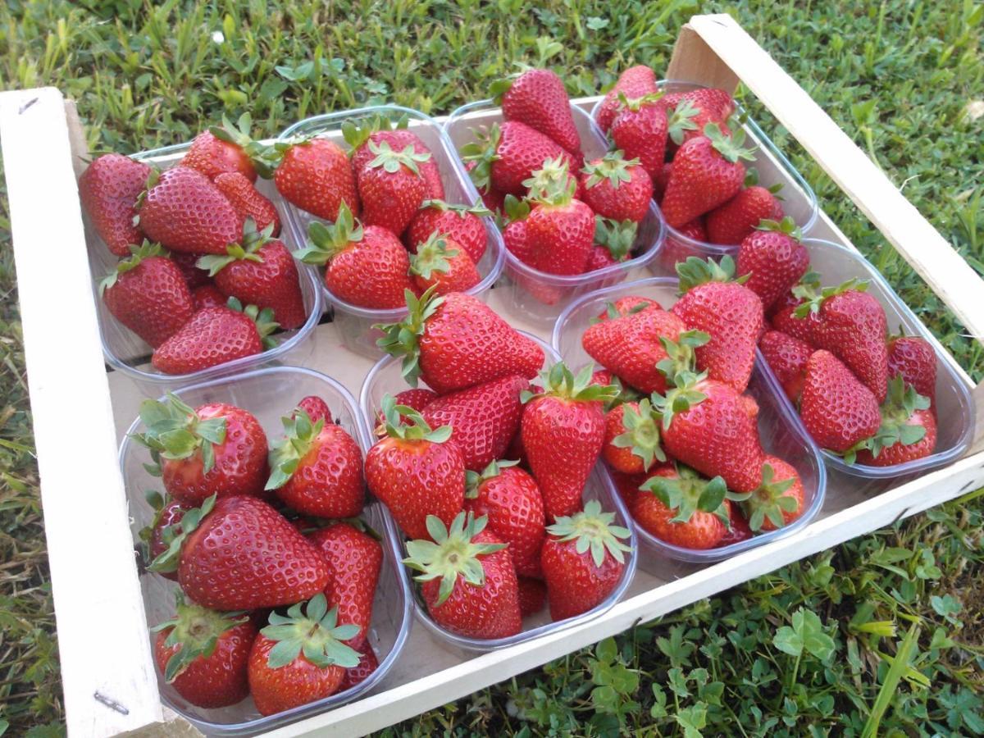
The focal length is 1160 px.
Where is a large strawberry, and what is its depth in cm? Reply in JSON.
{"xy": [457, 343], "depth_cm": 44.3}
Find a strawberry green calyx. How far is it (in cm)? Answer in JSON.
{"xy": [451, 553], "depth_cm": 41.1}
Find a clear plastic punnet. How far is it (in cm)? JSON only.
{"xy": [592, 491], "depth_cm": 46.5}
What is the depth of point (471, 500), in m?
0.434
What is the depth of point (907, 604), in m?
0.537
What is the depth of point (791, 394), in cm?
50.7
